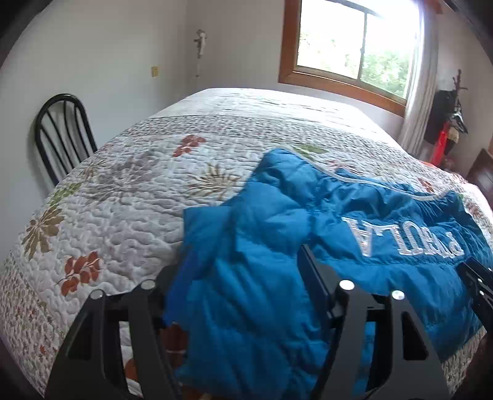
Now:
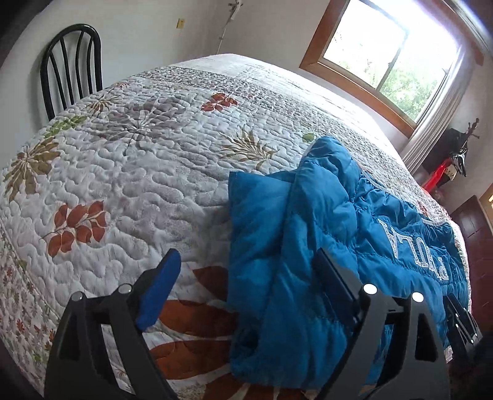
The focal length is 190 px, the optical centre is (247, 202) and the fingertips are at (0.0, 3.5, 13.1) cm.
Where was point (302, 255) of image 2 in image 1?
[221, 272]
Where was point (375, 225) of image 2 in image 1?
[335, 225]
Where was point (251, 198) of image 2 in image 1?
[192, 230]
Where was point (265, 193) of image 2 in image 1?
[204, 222]
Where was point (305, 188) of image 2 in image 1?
[235, 207]
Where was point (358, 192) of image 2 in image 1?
[319, 194]
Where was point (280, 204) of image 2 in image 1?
[218, 228]
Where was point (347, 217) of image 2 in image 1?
[282, 227]
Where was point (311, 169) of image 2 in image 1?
[243, 190]
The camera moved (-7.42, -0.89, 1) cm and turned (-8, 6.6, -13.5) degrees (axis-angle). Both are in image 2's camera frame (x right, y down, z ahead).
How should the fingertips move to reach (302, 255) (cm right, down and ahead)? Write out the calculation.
In image 1: (221, 272)
Lens distortion: small
Corrected for the turn = (221, 272) rotated by (8, -6.6, 13.5) degrees = (187, 234)
Shift in x = 187 - 302 = -115 px
Pixels from centre = 187 - 247 = -60 px
Depth = (focal length * move right - pixels from centre * move ahead) / shift = (190 * (-7.42) - (-60) * 1) / (-115) = (-1409.8 - (-60)) / (-115) = -1349.8 / (-115) = 11.7 cm
Right of the camera ~ 3.6 cm
Down from the camera ~ 3.5 cm
Offset = (right, down, depth) - fingertips = (3.6, 3.5, 11.7) - (0.0, 3.5, 13.1) = (3.6, 0.0, -1.4) cm
If I closed now, would that point be between the fingertips? maybe
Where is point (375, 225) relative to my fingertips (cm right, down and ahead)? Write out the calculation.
In image 1: (335, 225)
Lens distortion: too large to triangulate
Depth by eye ~ 15.7 cm
Right of the camera ~ 12.7 cm
Down from the camera ~ 2.3 cm
Offset = (right, down, depth) - fingertips = (12.7, 2.3, 15.7) - (0.0, 3.5, 13.1) = (12.7, -1.2, 2.6) cm
If I closed now, would that point be between the fingertips? no
